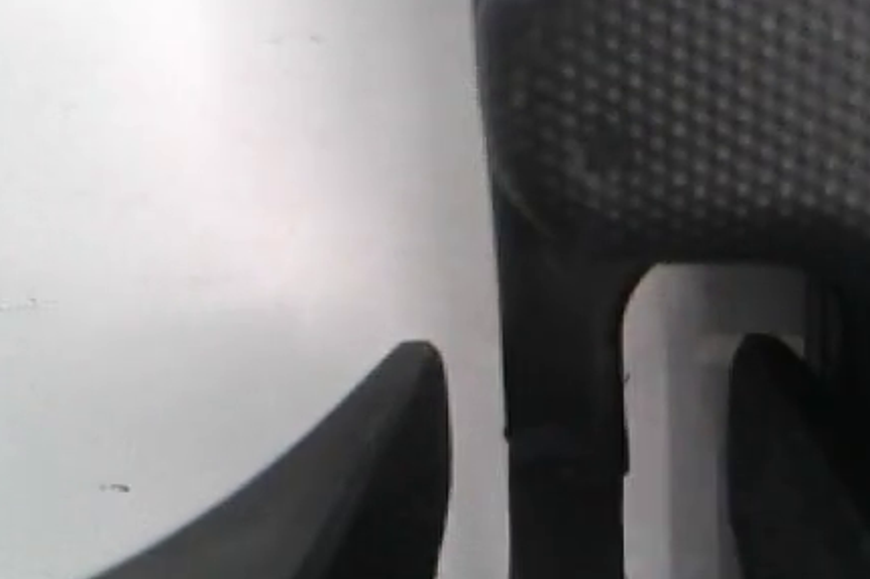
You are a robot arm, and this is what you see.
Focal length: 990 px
How far should the hand move laterally to line up with the handle bar at (560,418)? Roughly is fine. Spell it out. Left: three millimetres.
What depth does the camera see the handle bar at (560,418) at? Roughly is fine. Spell it out. One hundred nineteen millimetres.
